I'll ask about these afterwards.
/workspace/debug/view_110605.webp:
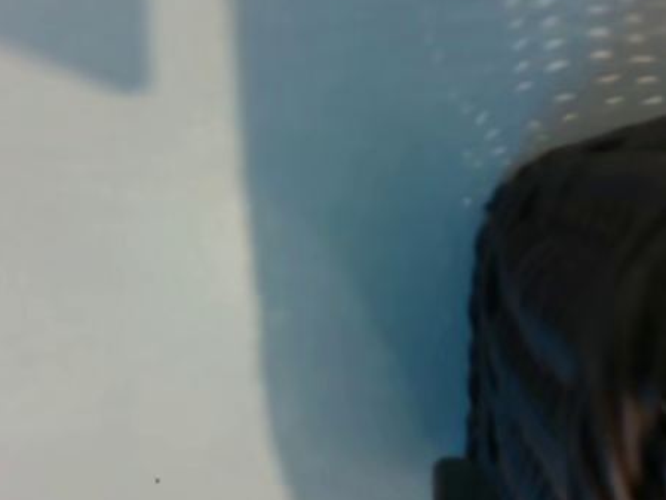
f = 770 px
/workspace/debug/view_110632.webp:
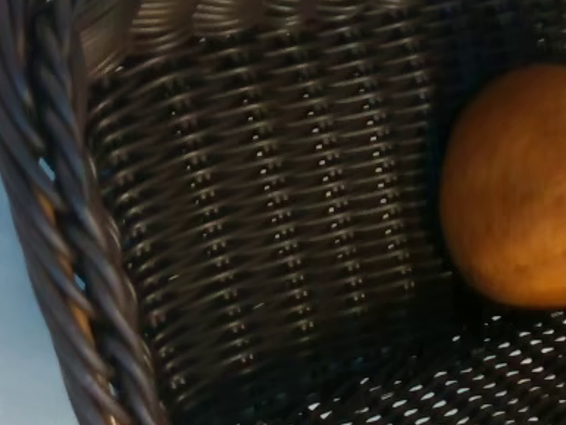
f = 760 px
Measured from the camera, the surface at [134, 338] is 120 millimeters away.
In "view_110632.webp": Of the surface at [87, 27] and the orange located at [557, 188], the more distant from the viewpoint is the orange located at [557, 188].
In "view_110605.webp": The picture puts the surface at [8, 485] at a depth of 184 millimeters.
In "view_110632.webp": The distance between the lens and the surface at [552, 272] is 166 millimeters.
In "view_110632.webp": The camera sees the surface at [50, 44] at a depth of 111 millimeters.
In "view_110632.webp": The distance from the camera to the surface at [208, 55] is 164 millimeters.
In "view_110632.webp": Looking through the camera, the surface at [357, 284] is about 187 millimeters away.
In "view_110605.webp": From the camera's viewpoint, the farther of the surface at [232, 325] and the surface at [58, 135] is the surface at [232, 325].
